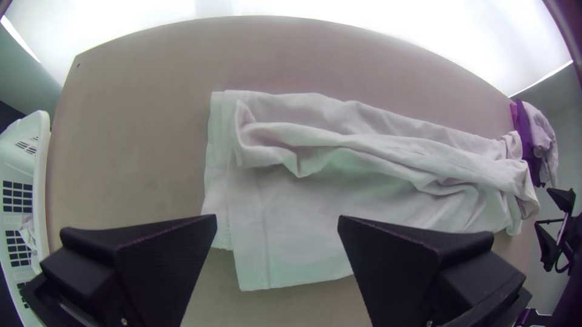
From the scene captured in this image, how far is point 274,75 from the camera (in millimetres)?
186

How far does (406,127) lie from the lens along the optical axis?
7.10 inches

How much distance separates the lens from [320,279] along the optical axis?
0.15m

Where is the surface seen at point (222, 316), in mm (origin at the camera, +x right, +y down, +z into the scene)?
(-48, 133, 147)

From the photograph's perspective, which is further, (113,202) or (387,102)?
(387,102)

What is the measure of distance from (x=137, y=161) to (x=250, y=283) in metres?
0.14

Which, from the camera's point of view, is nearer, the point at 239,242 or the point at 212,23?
the point at 239,242

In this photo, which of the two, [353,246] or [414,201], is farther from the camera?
[414,201]

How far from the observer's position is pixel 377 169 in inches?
5.85

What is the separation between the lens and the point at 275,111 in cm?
16.8

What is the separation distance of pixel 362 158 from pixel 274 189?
7.0cm

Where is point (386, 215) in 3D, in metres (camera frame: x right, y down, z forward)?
(0.092, 0.040, 0.154)

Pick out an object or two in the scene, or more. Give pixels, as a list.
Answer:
- basket (40, 193)

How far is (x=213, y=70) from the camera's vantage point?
0.18 m

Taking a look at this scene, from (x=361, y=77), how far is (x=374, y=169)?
11.2 cm

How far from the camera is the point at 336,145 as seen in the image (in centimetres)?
14.6

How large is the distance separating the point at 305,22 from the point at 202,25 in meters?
0.12

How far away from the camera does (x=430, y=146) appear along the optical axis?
0.16 meters
